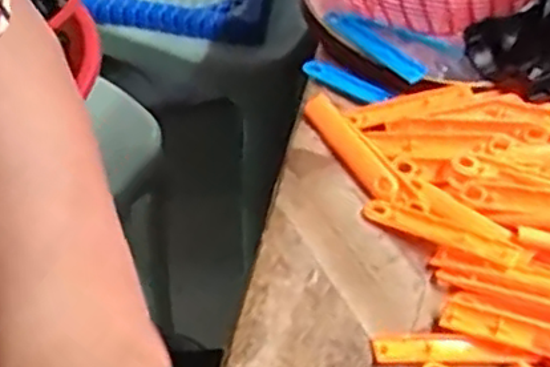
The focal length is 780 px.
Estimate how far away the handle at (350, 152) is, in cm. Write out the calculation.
Edge pixels: (310, 97), (393, 199)
Physical size ≈ 7.2 cm
Apparent size = √((393 - 310)² + (199 - 97)²) = 132 px
Distance = focal length × physical size / apparent size = 780 × 7.2 / 132 = 42.5 cm
